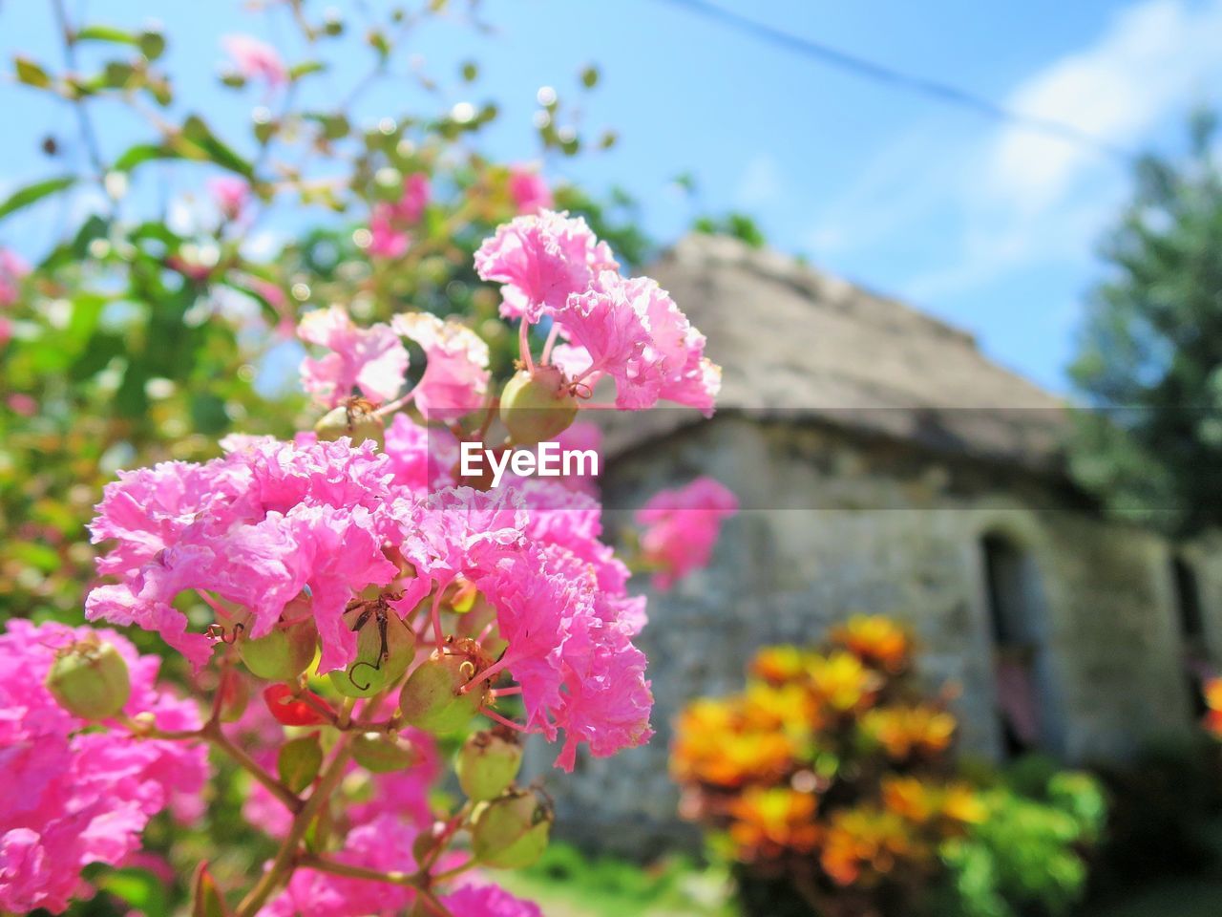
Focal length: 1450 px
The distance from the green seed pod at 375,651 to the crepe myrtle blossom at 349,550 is 0.014 meters.
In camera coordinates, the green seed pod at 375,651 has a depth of 0.194 meters.
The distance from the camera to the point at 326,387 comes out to 0.214 meters.
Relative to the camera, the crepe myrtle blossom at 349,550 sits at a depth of 0.192 meters.
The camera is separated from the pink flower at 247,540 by 0.192 meters.
